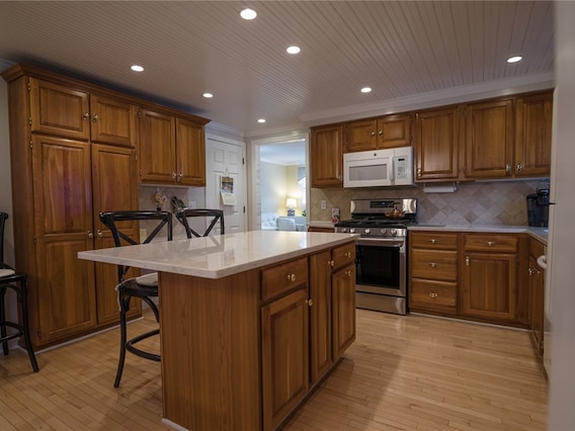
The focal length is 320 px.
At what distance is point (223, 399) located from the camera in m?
1.36

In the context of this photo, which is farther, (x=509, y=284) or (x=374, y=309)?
(x=374, y=309)

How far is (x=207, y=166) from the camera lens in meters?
4.43

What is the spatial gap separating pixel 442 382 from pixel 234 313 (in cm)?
158

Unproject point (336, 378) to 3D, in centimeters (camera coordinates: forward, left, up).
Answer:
(211, -32, -108)

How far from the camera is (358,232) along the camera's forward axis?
3593 mm

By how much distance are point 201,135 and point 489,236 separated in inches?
130

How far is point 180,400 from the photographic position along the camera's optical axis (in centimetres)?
151

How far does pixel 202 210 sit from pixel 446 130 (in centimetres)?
269

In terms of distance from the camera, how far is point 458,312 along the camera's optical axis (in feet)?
10.5

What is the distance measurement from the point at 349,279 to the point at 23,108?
2.77m

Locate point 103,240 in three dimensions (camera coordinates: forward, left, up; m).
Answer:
(2.83, 1.68, -0.23)

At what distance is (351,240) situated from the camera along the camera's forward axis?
2297 millimetres

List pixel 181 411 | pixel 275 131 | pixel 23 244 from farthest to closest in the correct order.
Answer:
pixel 275 131
pixel 23 244
pixel 181 411

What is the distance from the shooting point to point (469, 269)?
3.13m

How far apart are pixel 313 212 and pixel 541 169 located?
2574 mm

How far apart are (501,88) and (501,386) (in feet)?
8.81

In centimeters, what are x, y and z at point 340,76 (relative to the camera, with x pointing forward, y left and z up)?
(299, -49, 130)

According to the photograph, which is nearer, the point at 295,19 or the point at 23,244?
the point at 295,19

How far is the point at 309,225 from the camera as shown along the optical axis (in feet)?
14.6

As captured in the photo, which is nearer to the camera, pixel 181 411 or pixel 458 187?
pixel 181 411

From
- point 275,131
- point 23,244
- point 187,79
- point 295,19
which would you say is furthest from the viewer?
point 275,131

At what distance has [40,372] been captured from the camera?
84.9 inches
